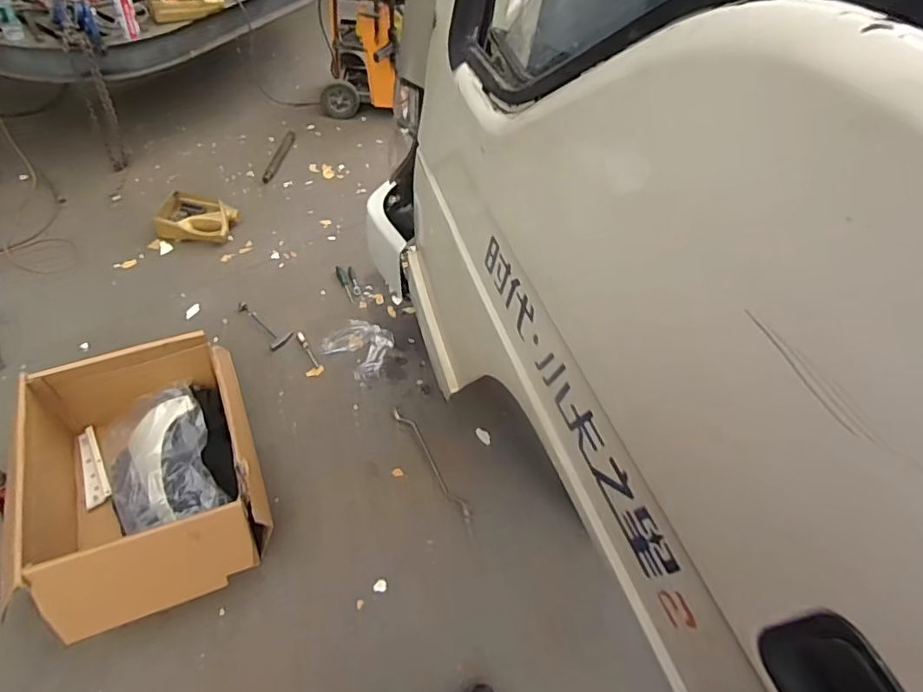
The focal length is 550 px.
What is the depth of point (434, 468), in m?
1.67
